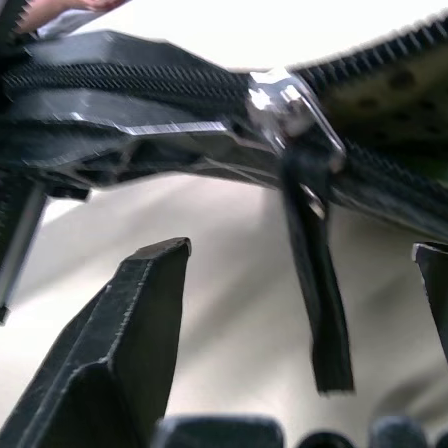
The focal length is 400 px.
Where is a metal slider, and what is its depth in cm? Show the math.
Pixel: (284, 110)
Edge pixels: (269, 142), (319, 102)
Size in the image = sqrt((319 - 269)**2 + (142 - 102)**2) = 64 px
Physical size ~ 1.2 cm
Distance = focal length * physical size / size in the image = 400 * 1.2 / 64 = 7.5 cm
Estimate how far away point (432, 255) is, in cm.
9.1
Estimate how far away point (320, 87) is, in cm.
7.4
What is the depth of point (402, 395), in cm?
10.5
